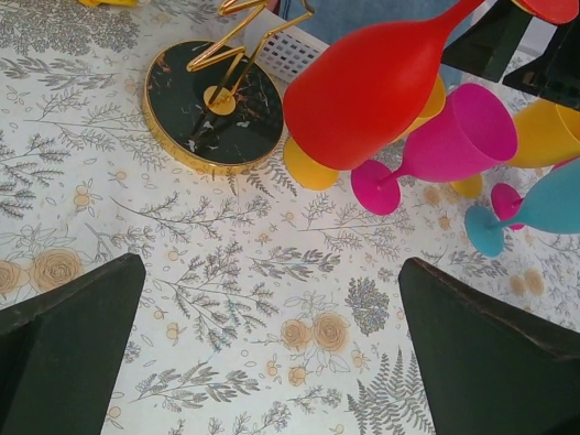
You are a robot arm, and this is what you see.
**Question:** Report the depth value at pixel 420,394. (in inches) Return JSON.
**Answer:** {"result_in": 18.4}

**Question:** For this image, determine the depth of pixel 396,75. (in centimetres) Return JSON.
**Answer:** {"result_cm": 25.4}

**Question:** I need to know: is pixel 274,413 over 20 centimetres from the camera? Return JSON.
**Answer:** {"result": true}

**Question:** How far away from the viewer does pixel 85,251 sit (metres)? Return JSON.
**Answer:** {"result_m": 0.357}

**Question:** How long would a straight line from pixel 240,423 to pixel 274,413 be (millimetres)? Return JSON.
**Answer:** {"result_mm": 34}

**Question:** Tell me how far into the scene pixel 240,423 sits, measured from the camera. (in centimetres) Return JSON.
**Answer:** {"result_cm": 37.1}

